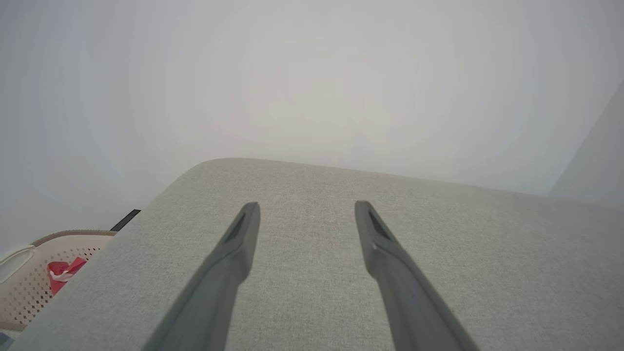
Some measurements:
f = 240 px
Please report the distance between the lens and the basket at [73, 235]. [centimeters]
57 cm
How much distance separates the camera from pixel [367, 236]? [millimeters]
80 mm
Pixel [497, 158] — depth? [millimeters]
675 mm
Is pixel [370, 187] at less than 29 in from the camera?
yes
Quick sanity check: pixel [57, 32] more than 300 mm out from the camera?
yes
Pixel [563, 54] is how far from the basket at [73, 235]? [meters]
1.27 m
